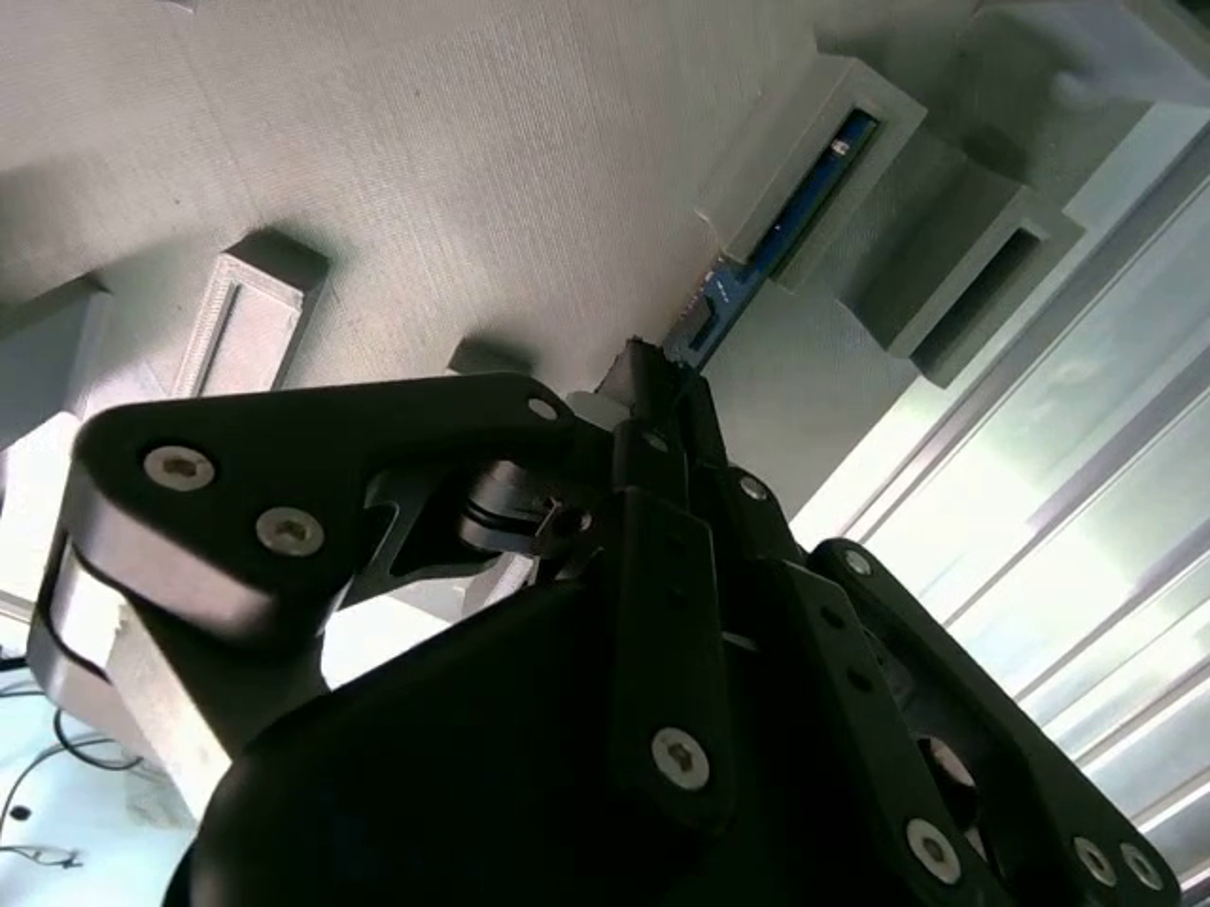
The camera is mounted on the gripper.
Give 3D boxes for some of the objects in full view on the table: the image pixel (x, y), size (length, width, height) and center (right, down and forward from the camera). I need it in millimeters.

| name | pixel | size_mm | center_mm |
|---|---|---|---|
| gray slotted block | [791, 129] | [34, 17, 25] | [34, -51, 130] |
| gray slotted block | [987, 240] | [34, 16, 26] | [64, -35, 140] |

